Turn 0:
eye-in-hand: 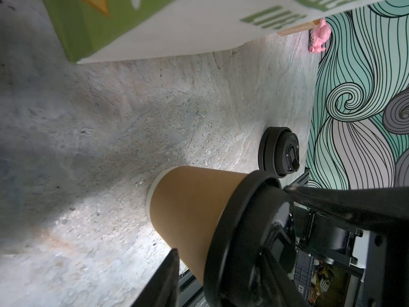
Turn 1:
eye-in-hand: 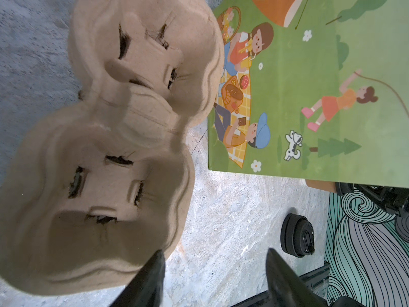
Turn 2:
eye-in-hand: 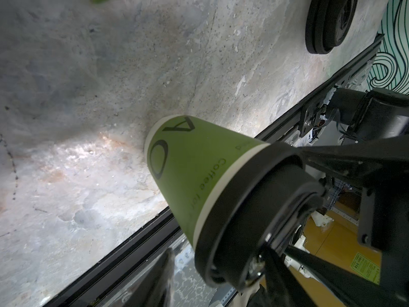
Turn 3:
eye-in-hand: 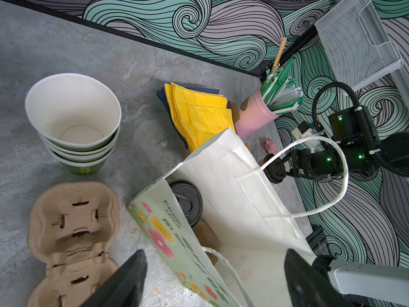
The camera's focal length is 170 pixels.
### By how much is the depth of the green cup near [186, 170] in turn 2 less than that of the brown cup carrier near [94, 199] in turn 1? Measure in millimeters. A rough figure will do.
41

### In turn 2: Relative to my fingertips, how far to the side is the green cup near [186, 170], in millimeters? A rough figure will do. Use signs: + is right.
-15

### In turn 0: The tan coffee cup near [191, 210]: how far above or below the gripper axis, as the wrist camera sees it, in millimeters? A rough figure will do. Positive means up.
+10

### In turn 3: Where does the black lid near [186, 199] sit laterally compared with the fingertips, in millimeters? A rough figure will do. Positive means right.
-48

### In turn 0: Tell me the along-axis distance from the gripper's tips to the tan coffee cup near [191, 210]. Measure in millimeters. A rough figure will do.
24

